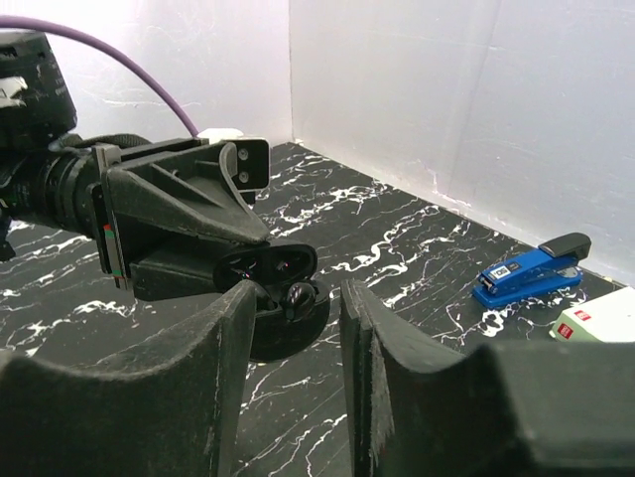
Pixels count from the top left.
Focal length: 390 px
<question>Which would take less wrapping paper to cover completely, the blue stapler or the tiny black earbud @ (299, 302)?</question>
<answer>the tiny black earbud</answer>
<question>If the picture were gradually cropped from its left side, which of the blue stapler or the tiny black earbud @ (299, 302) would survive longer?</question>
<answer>the blue stapler</answer>
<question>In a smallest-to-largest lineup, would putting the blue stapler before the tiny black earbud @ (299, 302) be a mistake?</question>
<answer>yes</answer>
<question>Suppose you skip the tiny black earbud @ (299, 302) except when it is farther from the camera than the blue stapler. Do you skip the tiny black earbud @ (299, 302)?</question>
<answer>yes</answer>
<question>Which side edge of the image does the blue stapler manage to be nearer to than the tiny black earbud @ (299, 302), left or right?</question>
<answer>right</answer>
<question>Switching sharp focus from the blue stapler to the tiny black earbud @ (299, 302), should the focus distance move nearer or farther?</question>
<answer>nearer</answer>
